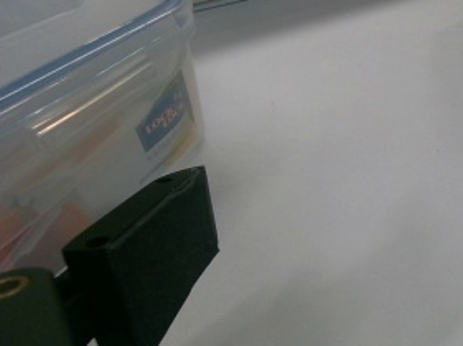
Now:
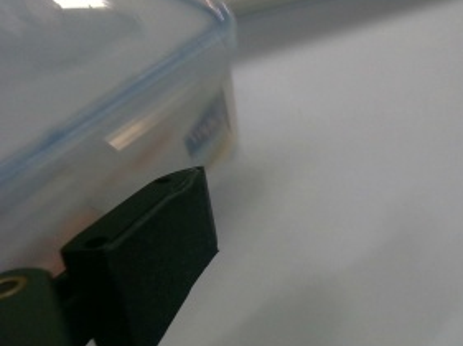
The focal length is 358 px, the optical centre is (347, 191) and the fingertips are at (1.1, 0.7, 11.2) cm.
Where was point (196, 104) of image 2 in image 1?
[149, 89]
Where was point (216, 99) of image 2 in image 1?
[173, 85]
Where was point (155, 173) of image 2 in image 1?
[102, 168]
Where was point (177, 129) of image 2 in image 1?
[125, 117]
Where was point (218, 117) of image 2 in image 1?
[176, 106]
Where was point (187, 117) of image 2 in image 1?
[137, 104]
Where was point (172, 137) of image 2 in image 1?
[119, 126]
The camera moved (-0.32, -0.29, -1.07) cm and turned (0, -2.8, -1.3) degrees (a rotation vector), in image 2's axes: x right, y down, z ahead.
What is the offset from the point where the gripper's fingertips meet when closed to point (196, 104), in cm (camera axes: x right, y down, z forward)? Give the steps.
In image 1: (149, 89)
Lens distortion: small
Corrected for the turn = (149, 89) rotated by (0, 2.8, 1.3) degrees = (174, 87)
Shift in x = 174 - 196 = -22 px
Pixels from centre = 174 - 347 = -173 px
Depth = (focal length × move right - pixels from centre × move ahead) / shift = (358 × (-0.32) - (-173) × (-1.07)) / (-22) = (-114.56 - 185.11) / (-22) = -299.67 / (-22) = 13.6 cm
Right of the camera = (x - centre x) × depth / focal length = (196 - 347) × 13.6 / 358 = -5.7 cm
Down from the camera = (y - centre y) × depth / focal length = (104 - 191) × 13.6 / 358 = -3.3 cm
From the fingertips = (right, down, depth) - fingertips = (-5.7, -3.3, 13.6) - (1.1, 0.7, 11.2) = (-6.8, -4.0, 2.4) cm
Between the fingers? no
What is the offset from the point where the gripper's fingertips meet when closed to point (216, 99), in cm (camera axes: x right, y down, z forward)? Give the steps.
In image 1: (173, 85)
Lens distortion: small
Corrected for the turn = (173, 85) rotated by (0, 2.8, 1.3) degrees = (197, 84)
Shift in x = 197 - 216 = -19 px
Pixels from centre = 197 - 347 = -150 px
Depth = (focal length × move right - pixels from centre × move ahead) / shift = (358 × (-0.32) - (-150) × (-1.07)) / (-19) = (-114.56 - 160.5) / (-19) = -275.06 / (-19) = 14.5 cm
Right of the camera = (x - centre x) × depth / focal length = (216 - 347) × 14.5 / 358 = -5.3 cm
Down from the camera = (y - centre y) × depth / focal length = (99 - 191) × 14.5 / 358 = -3.7 cm
From the fingertips = (right, down, depth) - fingertips = (-5.3, -3.7, 14.5) - (1.1, 0.7, 11.2) = (-6.4, -4.4, 3.3) cm
Between the fingers? no
